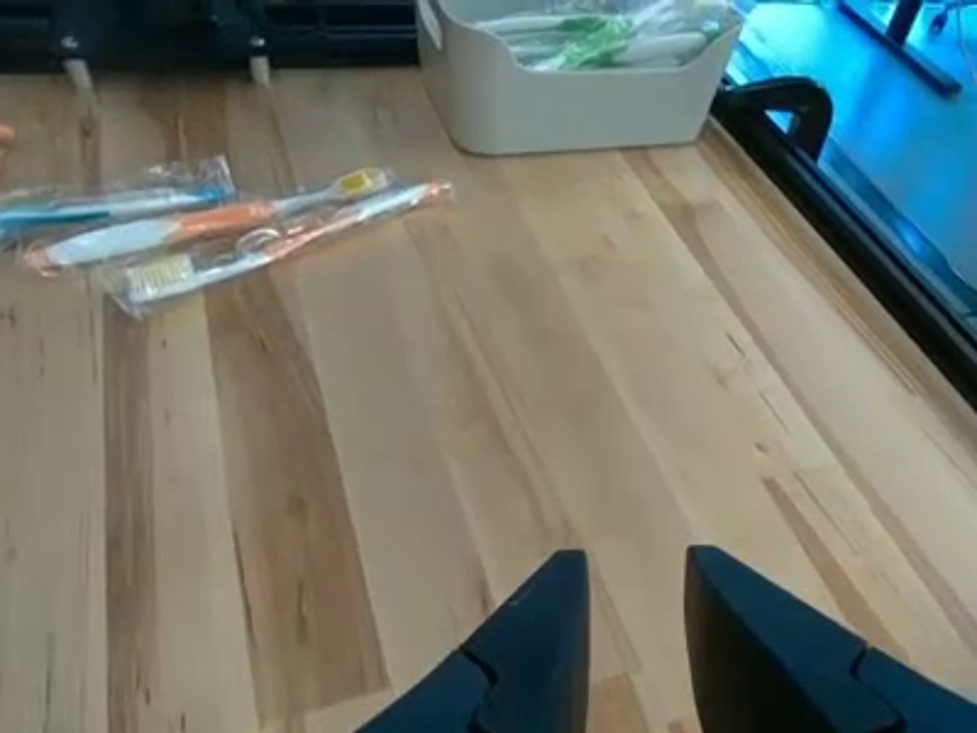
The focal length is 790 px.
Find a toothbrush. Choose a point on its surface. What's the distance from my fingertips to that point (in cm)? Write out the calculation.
Where the fingertips would meet: at (649, 573), depth ≈ 10.9 cm
Toothbrush: at (108, 243), depth ≈ 39.1 cm
Forward = object depth − fingertip depth = 39.1 − 10.9 = 28.2 cm
Right of the fingertips ≈ -24.2 cm
Down from the fingertips ≈ -11.6 cm
Distance = √(forward² + right² + down²) = √(28.2² + (-24.2)² + (-11.6)²) = 38.9 cm
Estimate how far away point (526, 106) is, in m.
0.480
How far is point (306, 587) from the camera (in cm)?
29.2
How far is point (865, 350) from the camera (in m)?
0.433
